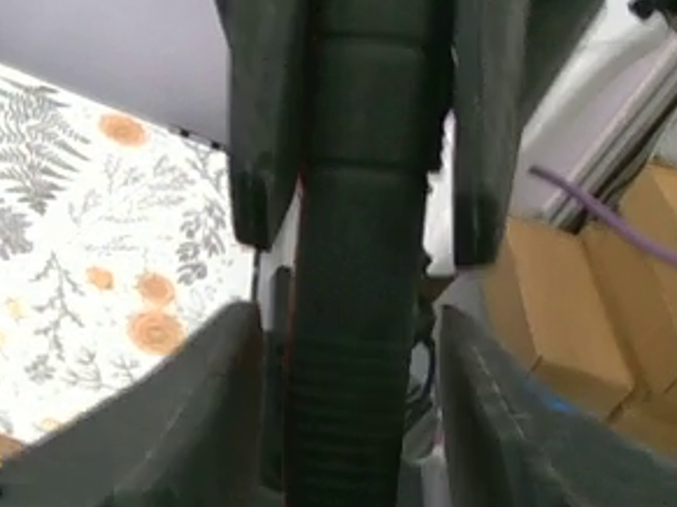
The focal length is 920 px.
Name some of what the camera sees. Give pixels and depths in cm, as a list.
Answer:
- cutter (347, 184): 11.3 cm

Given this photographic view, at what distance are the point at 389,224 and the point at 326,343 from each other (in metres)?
0.017

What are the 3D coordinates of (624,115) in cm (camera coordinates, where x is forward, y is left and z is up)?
(83.0, -26.4, 12.8)

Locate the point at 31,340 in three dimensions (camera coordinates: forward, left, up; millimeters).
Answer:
(560, 186, -53)

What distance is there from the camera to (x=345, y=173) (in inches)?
4.45

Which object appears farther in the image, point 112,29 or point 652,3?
point 112,29

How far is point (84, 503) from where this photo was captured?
7.2cm

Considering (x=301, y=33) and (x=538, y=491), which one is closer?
(x=538, y=491)

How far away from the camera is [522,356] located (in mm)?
724

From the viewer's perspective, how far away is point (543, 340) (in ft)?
2.360

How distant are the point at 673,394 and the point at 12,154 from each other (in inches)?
21.11

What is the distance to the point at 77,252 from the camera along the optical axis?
0.630 m

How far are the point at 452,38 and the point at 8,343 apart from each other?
0.495 metres

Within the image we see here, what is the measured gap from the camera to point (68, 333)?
0.578m

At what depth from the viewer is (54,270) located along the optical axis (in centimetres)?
60.8

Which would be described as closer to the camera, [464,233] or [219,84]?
[464,233]

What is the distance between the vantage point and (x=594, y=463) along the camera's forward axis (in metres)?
0.083

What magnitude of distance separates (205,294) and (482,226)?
0.574 metres
